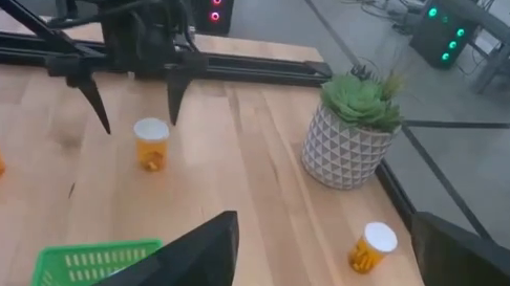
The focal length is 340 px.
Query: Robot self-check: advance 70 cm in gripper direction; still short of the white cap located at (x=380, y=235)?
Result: nope
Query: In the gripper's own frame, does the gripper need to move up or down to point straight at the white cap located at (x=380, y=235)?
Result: down
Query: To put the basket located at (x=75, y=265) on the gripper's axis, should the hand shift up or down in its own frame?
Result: down
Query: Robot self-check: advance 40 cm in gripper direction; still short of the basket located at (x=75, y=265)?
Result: nope
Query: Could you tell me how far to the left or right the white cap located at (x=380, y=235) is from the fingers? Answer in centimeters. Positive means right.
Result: 10.4
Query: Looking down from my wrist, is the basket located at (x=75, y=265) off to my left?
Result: yep
